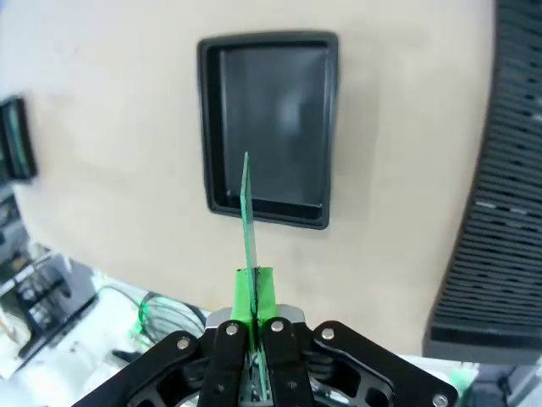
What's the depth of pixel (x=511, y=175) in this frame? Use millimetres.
Estimated at 228 millimetres.
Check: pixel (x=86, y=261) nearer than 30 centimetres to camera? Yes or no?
No.
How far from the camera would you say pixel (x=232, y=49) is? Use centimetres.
Somewhere near 29 centimetres.
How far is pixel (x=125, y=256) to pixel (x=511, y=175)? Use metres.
I'd say 0.56 metres.
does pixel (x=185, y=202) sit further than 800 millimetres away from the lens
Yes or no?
No.
